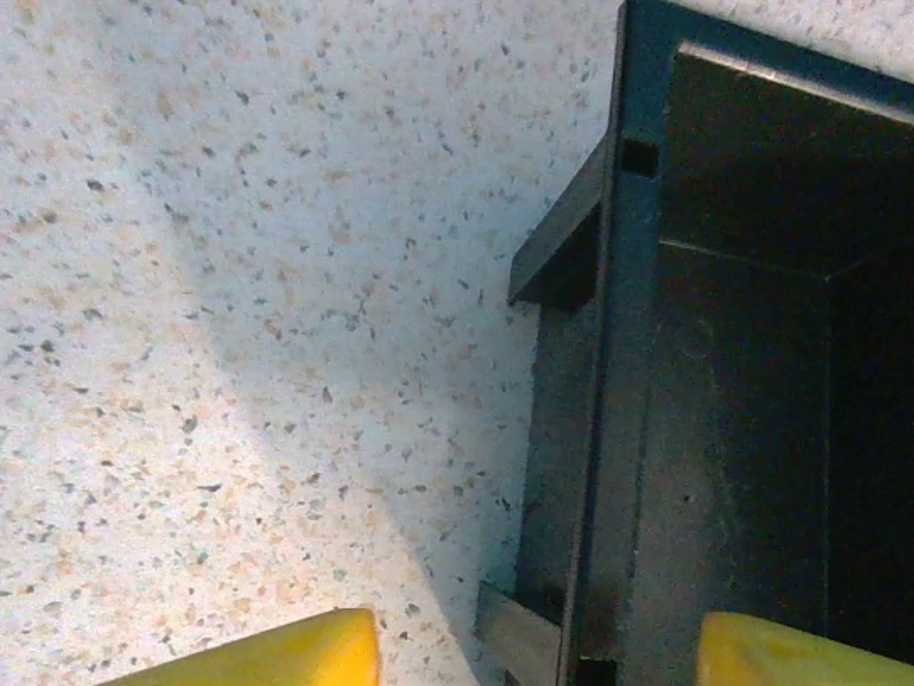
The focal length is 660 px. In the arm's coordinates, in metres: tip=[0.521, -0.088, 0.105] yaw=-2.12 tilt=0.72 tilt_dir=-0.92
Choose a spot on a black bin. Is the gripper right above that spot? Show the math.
Black bin: at (730, 440)
Where the gripper would land: (439, 592)
Offset right in the image ≈ 0.086 m
Offset up in the image ≈ 0.043 m
Image right, in the arm's axes = (cos(yaw), sin(yaw)) = (cos(-2.12), sin(-2.12)) = (-0.522, -0.853)
Image up, in the arm's axes = (-sin(yaw), cos(yaw)) = (0.853, -0.522)
Move = offset right × image right + offset up × image up = 0.086 × (-0.522, -0.853) + 0.043 × (0.853, -0.522) = (-0.008, -0.096) m
Target = tip + move = (0.521, -0.088) + (-0.008, -0.096) = (0.513, -0.184) m
Length of the move = √((-0.008)² + (-0.096)²) = 0.096 m
Lined up (within 0.02 m)? 0.096 ≥ 0.02, so no
